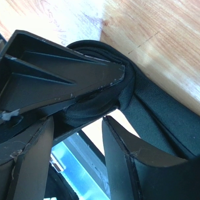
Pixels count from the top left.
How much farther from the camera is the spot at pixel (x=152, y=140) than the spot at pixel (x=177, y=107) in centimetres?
Approximately 3.1 cm.
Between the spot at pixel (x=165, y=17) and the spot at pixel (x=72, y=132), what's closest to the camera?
The spot at pixel (x=165, y=17).
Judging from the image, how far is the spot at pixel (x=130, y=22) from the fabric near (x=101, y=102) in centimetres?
Approximately 5.4 cm.
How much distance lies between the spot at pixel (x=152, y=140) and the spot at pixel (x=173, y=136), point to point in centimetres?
Approximately 2.1 cm.
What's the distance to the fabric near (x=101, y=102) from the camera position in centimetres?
Approximately 14.5 cm.
